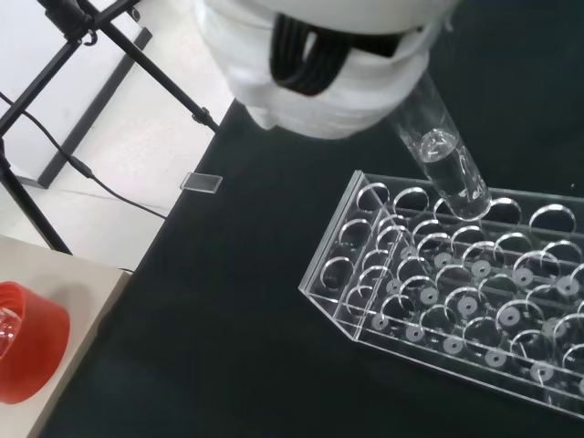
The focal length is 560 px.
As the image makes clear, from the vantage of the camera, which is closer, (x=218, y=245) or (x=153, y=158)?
(x=218, y=245)

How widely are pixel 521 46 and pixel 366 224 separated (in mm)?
207

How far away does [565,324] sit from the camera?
0.294 meters

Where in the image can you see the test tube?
[443, 161]

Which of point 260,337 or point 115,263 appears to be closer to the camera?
point 260,337

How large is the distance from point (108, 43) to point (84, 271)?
1.880 m

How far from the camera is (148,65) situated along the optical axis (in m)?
0.991

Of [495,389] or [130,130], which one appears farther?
[130,130]

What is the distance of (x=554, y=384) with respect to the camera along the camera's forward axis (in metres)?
0.284

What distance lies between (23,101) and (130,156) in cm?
132.9

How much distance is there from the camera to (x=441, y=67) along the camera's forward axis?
446 mm

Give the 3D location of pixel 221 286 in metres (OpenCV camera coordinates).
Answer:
(-0.057, 0.052, 0.430)

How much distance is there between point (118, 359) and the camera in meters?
0.438

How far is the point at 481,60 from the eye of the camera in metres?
0.430

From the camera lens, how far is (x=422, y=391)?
0.315m

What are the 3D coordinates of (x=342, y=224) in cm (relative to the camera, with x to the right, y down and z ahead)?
(2.7, 0.3, 31.3)

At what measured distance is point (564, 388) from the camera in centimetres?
28.1

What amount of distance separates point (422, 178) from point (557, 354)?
0.498 ft
